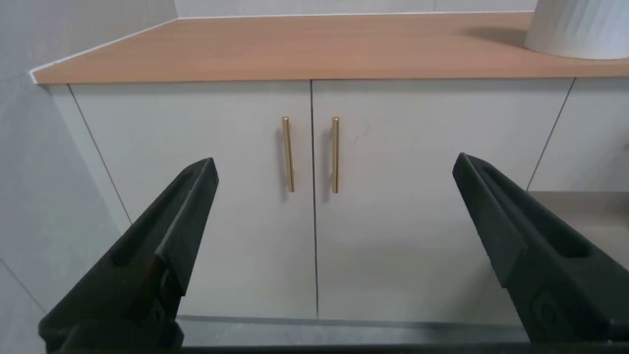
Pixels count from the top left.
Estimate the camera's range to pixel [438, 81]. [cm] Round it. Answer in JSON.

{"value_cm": 49}

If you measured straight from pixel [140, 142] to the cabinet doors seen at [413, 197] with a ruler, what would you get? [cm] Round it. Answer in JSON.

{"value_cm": 52}

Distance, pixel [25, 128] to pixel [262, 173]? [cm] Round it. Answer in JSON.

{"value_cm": 38}

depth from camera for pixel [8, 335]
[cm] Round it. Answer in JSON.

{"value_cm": 47}

